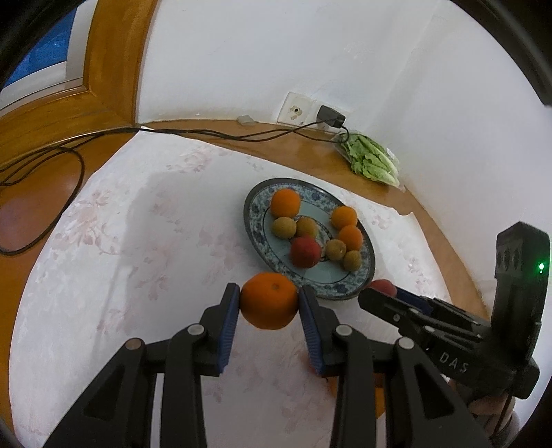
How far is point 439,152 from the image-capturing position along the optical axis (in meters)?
0.479

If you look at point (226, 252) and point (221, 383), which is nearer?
point (221, 383)

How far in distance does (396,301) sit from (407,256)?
0.248 m

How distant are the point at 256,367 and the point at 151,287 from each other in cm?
10.5

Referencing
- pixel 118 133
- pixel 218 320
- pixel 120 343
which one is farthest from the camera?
pixel 118 133

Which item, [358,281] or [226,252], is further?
[358,281]

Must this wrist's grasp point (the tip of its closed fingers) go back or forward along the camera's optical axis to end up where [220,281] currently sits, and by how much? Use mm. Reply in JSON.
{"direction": "forward", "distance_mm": 47}

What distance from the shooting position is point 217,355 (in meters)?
0.069

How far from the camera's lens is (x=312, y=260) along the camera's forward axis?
0.659ft

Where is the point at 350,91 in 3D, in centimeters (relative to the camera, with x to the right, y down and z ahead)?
(24.7, -43.2, 48.7)

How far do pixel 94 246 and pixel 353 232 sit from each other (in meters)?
0.277

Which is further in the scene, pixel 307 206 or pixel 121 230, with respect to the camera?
pixel 307 206

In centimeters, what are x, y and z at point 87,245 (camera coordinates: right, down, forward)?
(-16.4, 0.9, 14.2)

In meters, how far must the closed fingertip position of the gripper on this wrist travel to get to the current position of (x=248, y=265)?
0.071

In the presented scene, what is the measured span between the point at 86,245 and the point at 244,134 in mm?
345

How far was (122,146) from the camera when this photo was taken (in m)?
0.244

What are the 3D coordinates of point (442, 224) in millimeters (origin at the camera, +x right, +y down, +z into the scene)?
(589, -38, 530)

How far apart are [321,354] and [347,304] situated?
6.35 inches

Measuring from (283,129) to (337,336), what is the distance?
0.493m

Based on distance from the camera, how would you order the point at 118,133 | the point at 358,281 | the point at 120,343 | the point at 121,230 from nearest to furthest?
1. the point at 120,343
2. the point at 121,230
3. the point at 358,281
4. the point at 118,133

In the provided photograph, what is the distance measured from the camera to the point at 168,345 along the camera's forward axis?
7.2cm

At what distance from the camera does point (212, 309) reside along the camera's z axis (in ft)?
0.308

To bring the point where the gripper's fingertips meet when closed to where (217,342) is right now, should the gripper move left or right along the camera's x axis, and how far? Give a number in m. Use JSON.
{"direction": "left", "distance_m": 0.019}

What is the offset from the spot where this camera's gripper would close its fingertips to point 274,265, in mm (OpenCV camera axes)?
(7, -8, 61)

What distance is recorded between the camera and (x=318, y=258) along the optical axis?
205 mm

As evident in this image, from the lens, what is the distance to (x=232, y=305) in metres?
0.101

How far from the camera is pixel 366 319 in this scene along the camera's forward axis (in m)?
0.208
